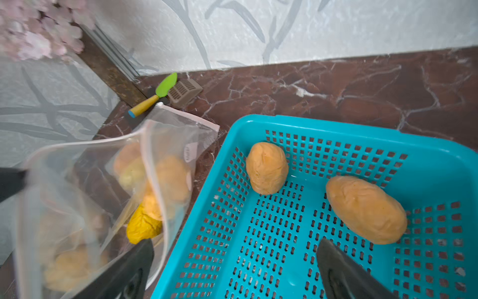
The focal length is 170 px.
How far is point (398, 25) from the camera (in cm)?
33.8
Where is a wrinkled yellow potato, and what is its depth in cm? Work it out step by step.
Location: (369, 211)
Opposite edges: (349, 228), (380, 188)
Span in pixels = √((380 − 349)² + (228 − 188)²) = 51 px
Physical span ≈ 5.8 cm
Depth = focal length × physical span / span in pixels = 170 × 5.8 / 51 = 19.3 cm
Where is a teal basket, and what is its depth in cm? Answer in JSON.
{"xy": [244, 249], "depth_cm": 27.2}
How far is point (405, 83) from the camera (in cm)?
31.4
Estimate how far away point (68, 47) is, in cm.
36.4
